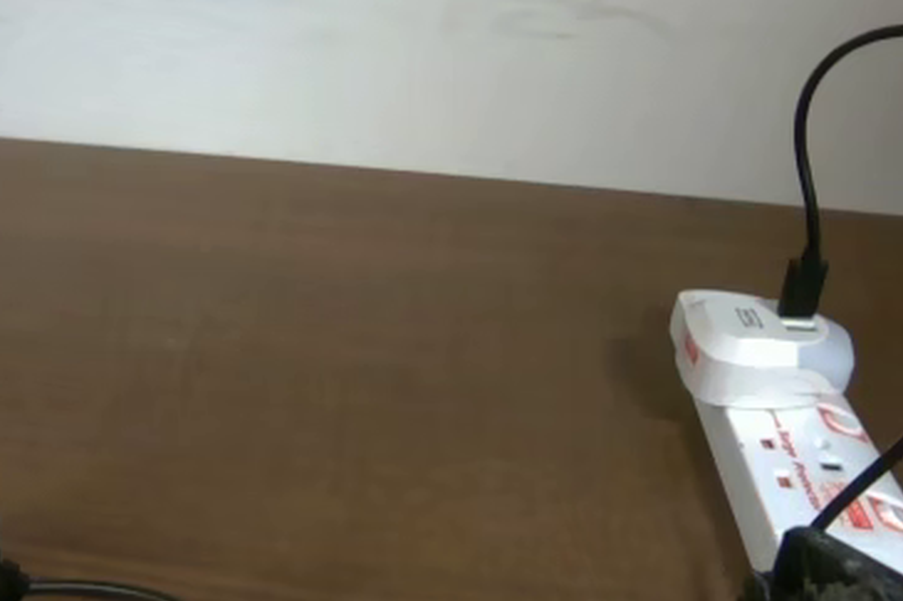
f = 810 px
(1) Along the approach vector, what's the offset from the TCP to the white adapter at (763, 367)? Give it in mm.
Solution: 224 millimeters.
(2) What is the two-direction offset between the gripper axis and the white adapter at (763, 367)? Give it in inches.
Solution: 6.2 inches to the right / 4.3 inches down.
